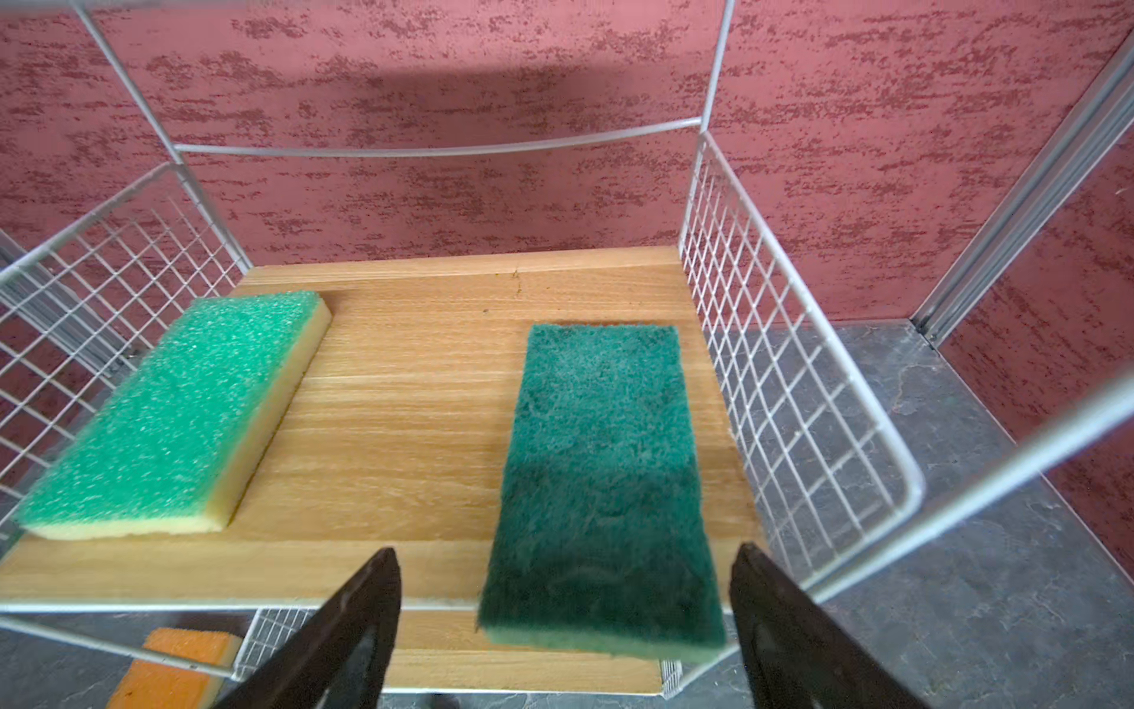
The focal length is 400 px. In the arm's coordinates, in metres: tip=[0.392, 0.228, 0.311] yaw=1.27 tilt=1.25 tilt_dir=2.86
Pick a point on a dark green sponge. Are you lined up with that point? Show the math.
Dark green sponge: at (600, 567)
Where the gripper would land if lowered straight down: (563, 604)
Error right in the picture ≈ 0.011 m
Error up in the picture ≈ 0.009 m
Picture right, in the arm's axes = (cos(yaw), sin(yaw)) = (cos(1.27), sin(1.27)) = (0.296, 0.955)
Picture up, in the arm's axes = (-sin(yaw), cos(yaw)) = (-0.955, 0.296)
Move = error right · picture right + error up · picture up = 0.011 · (0.296, 0.955) + 0.009 · (-0.955, 0.296) = (-0.005, 0.013) m
New position = tip + move = (0.392, 0.228) + (-0.005, 0.013) = (0.387, 0.241) m
Distance to move = √((-0.005)² + 0.013²) = 0.014 m
Lined up (within 0.02 m)? 0.014 < 0.02, so yes
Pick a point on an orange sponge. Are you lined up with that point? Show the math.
Orange sponge: at (155, 685)
Where the gripper would land if lowered straight down: (563, 604)
Error right in the picture ≈ -0.333 m
Error up in the picture ≈ 0.014 m (as if seen from straight overhead; perspective puts the point's pixel below the landing spot)
Picture right, in the arm's axes = (cos(yaw), sin(yaw)) = (cos(1.27), sin(1.27)) = (0.296, 0.955)
Picture up, in the arm's axes = (-sin(yaw), cos(yaw)) = (-0.955, 0.296)
Move = error right · picture right + error up · picture up = -0.333 · (0.296, 0.955) + 0.014 · (-0.955, 0.296) = (-0.112, -0.314) m
New position = tip + move = (0.392, 0.228) + (-0.112, -0.314) = (0.280, -0.086) m
Distance to move = √((-0.112)² + (-0.314)²) = 0.333 m
Lined up (within 0.02 m)? 0.333 ≥ 0.02, so no
